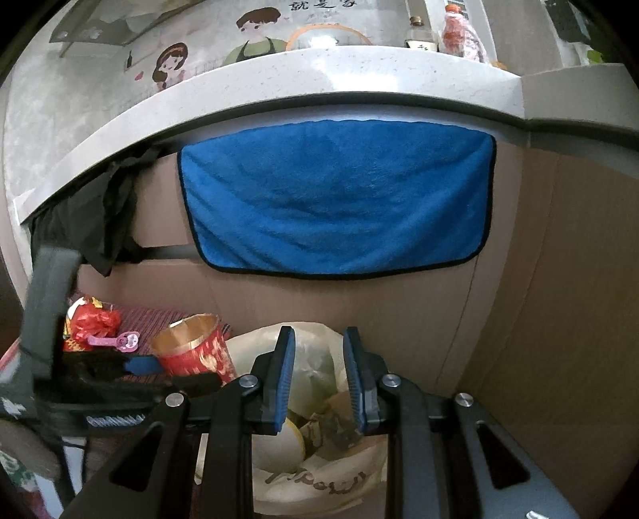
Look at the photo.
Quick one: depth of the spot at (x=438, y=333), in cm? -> About 32.4 cm.
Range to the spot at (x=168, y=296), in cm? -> I'd estimate 36.2 cm.
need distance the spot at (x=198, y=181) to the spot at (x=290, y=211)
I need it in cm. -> approx 11.7 cm
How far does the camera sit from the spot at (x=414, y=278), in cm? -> The depth is 28.6 cm.
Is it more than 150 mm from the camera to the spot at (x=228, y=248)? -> Yes.
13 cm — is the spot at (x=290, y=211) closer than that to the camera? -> No.
